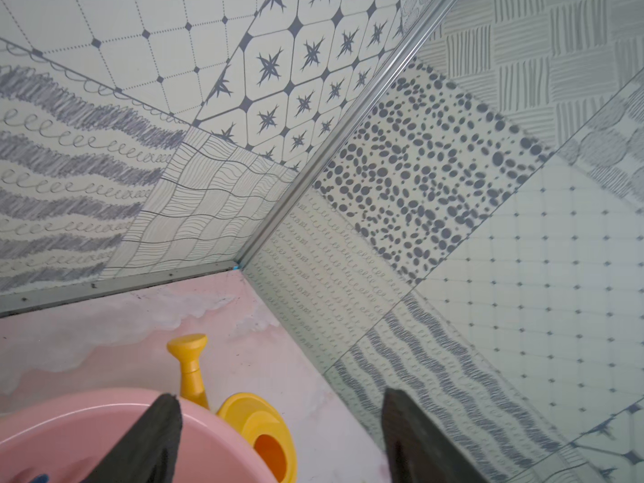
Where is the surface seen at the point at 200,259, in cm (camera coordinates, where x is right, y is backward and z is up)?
(-27.1, -64.2, -3.6)

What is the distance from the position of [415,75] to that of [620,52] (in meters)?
0.315

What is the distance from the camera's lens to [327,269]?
74.9 cm

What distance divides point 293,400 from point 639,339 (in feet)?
1.918

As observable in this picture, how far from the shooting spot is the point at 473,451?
666mm

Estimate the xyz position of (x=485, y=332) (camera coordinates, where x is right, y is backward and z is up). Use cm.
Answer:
(31.4, -65.0, -16.8)

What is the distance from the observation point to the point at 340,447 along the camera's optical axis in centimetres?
55.9

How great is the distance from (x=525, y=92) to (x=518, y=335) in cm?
42.5

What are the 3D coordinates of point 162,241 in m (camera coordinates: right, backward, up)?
(-0.274, -0.487, 0.001)

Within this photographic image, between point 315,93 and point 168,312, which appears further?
point 315,93

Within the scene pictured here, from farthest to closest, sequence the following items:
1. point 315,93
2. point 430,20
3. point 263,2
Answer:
point 430,20 → point 315,93 → point 263,2

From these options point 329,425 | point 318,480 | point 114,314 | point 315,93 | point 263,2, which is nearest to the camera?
point 263,2

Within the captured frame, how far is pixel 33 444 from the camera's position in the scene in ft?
0.409

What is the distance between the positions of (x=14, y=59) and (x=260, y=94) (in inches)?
11.14

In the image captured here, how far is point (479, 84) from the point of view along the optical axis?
641mm

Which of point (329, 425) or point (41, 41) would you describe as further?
point (329, 425)

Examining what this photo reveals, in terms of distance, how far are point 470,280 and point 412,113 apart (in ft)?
1.135

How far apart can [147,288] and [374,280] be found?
0.471 metres

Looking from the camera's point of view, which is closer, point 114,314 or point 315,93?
point 114,314

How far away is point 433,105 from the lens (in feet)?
2.192

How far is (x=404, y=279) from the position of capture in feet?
2.278

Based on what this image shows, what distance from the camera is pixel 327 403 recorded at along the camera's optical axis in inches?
24.51

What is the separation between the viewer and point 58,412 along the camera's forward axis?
0.132 m
